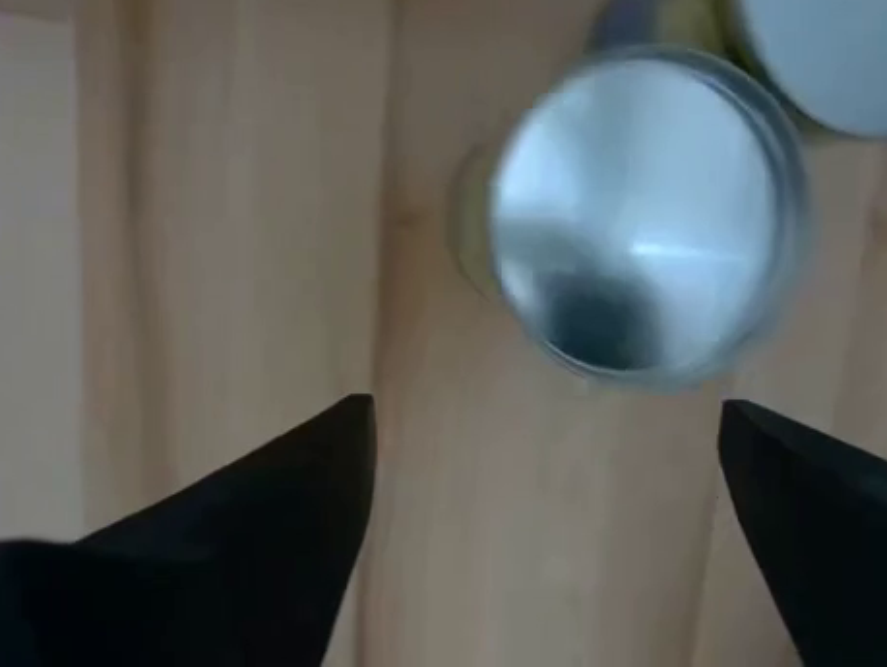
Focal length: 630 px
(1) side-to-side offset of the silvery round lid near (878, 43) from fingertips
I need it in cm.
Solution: Centering the tool tip on the silvery round lid near (878, 43) calls for a sideways translation of 6.8cm to the right.
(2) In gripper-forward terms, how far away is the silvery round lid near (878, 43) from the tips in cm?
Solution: The along-axis distance from the fingertips to the silvery round lid near (878, 43) works out to 4.6cm.
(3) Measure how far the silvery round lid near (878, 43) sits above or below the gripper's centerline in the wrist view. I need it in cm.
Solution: In the gripper's frame, the silvery round lid near (878, 43) sits relative to its pointing line, up or down, at 6.6cm up.
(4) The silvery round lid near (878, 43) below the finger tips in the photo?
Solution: No.
